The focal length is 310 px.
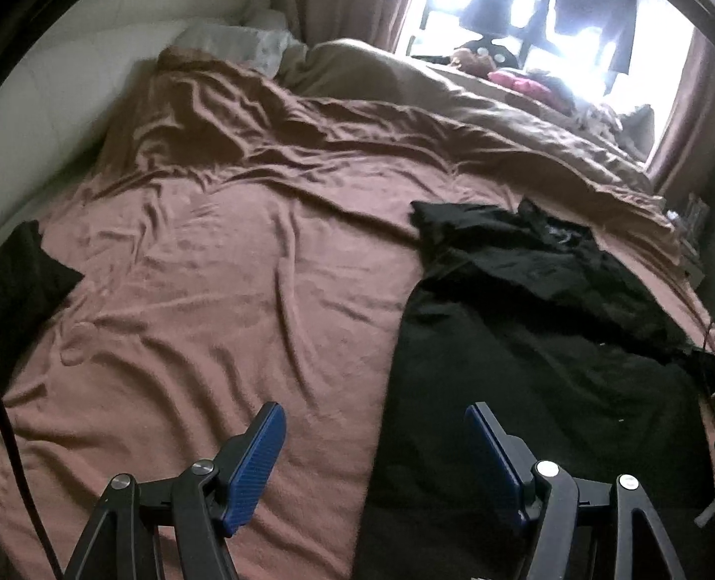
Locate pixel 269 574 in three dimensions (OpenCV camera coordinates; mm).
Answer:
(-54, 158, 110)

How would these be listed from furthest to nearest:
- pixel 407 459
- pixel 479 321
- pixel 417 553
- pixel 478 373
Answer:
pixel 479 321 → pixel 478 373 → pixel 407 459 → pixel 417 553

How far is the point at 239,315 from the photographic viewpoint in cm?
24.9

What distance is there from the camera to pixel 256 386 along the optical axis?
0.669 ft

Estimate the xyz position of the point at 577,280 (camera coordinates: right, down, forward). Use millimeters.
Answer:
(286, -20, 324)

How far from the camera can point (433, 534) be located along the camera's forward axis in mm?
131

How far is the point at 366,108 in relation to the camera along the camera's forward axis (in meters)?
0.659

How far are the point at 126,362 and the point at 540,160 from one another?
81.8 centimetres

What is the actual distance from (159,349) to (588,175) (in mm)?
1066

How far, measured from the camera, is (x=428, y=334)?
9.77 inches

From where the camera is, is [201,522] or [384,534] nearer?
[201,522]

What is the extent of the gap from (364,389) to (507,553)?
157 millimetres

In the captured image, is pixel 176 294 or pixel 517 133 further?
pixel 517 133

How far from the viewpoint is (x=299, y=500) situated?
0.496 ft

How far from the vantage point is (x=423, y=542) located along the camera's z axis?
12.7 centimetres

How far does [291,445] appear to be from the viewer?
177 mm

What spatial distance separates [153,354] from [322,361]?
0.141 meters

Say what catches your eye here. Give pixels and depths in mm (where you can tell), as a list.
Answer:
- bright window (587, 50)
- large black garment (535, 357): 248 mm
- bunched tan duvet (470, 103): 804 mm
- pink-brown sheet (210, 288): 268 mm
